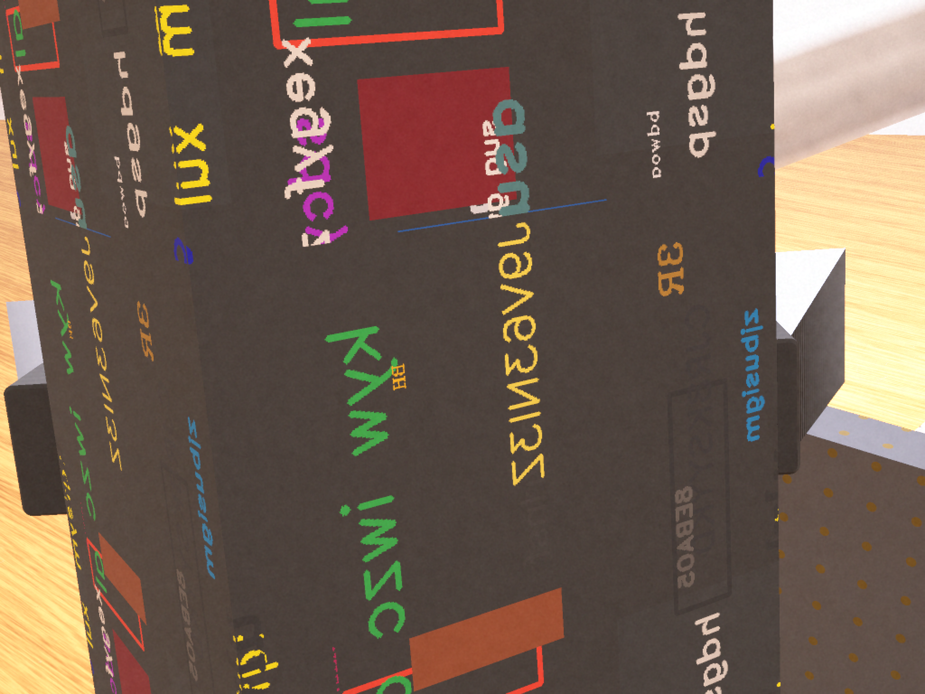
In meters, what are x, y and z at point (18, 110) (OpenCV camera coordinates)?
(-0.055, -0.029, 0.152)

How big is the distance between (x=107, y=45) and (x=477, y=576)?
0.205 ft

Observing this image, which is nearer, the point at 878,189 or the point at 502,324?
the point at 502,324

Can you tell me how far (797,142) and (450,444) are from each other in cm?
31.6

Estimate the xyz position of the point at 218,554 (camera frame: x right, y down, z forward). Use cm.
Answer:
(-2.2, 1.9, 11.2)

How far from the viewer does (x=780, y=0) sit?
153.86 inches

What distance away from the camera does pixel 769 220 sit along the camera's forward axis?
13.7cm

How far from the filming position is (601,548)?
133 millimetres

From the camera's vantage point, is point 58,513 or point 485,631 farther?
point 58,513

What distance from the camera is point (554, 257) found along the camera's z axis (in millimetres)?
123

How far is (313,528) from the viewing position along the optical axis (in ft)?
0.374

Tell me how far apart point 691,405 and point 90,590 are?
8.7 centimetres

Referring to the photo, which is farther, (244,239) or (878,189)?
(878,189)

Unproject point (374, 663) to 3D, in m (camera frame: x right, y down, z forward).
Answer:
(-0.009, 0.031, 0.120)

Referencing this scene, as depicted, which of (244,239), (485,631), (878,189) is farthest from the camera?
(878,189)

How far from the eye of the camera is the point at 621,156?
125 mm

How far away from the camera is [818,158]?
3.757m

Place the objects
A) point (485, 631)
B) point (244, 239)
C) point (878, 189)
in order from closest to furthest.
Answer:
point (244, 239) < point (485, 631) < point (878, 189)

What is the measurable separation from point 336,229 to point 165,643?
0.179ft

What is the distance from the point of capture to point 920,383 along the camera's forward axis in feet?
7.465

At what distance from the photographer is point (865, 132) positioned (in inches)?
16.67

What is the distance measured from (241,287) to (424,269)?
0.059 feet

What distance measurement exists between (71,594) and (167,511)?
171.3 centimetres
